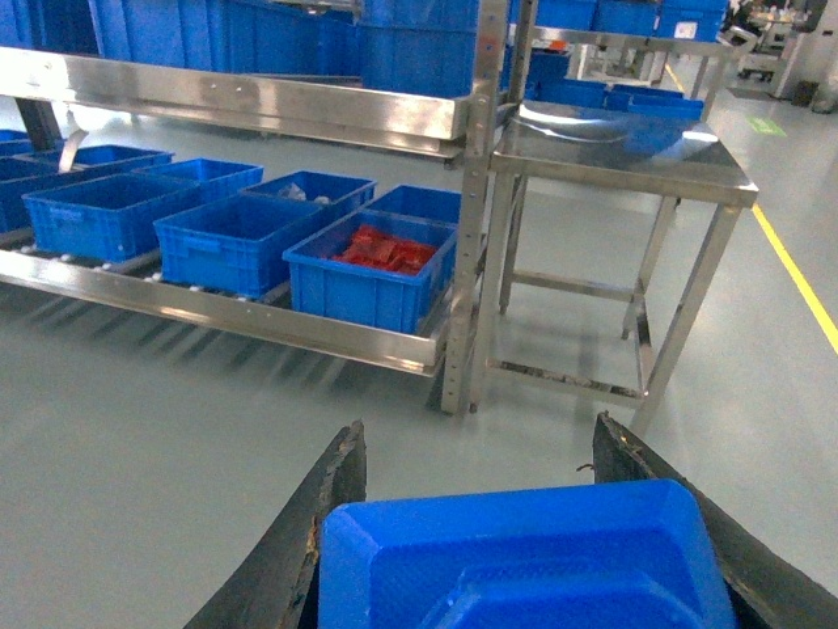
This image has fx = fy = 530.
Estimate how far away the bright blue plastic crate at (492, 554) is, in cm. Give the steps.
Real size ≈ 4.8 cm
Opposite edges: (321, 554), (712, 554)
Size in the image = 712 - 321 = 391 px
Depth = focal length · real size / size in the image = 530 · 4.8 / 391 = 6.5 cm
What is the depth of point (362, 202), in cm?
197.7
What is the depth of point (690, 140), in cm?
138.2
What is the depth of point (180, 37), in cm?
109.1
